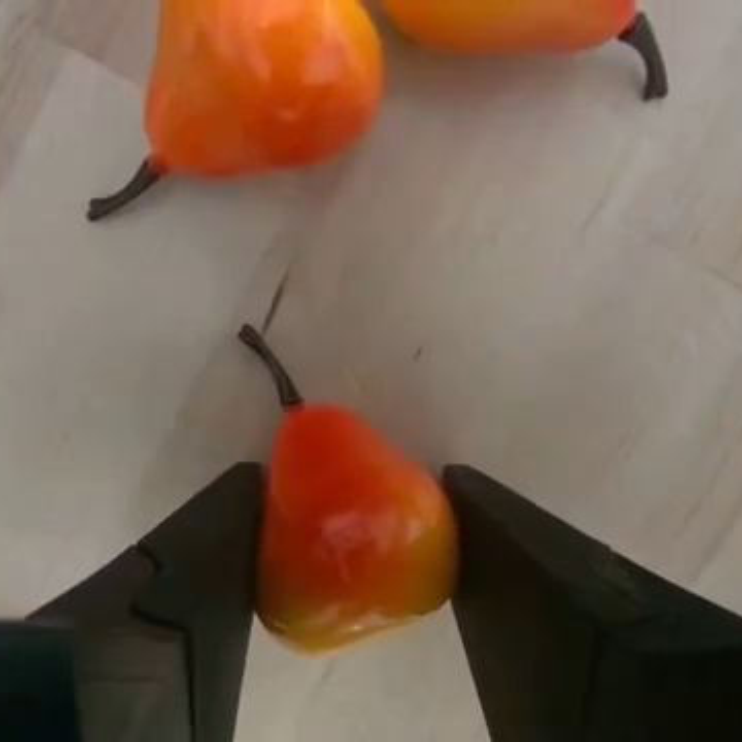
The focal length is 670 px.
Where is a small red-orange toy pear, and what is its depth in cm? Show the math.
Pixel: (357, 532)
Edge pixels: (267, 490), (434, 480)
Size in the image = √((434 − 267)² + (490 − 480)²) = 167 px
Actual size ≈ 2.3 cm
Depth = focal length × actual size ÷ size in the image = 670 × 2.3 ÷ 167 = 9.2 cm
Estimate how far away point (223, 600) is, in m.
0.068
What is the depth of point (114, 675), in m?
0.037
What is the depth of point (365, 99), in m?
0.081
